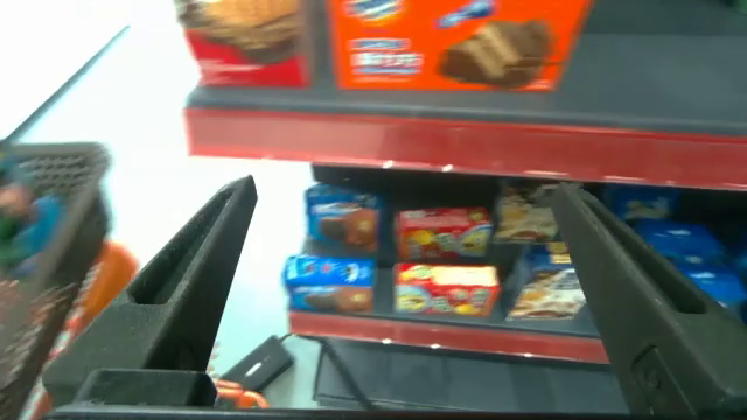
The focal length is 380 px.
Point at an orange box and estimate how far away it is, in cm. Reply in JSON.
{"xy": [413, 44], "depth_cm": 24.7}
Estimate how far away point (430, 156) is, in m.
0.262
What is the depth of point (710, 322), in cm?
7.5
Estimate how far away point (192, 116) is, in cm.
25.7
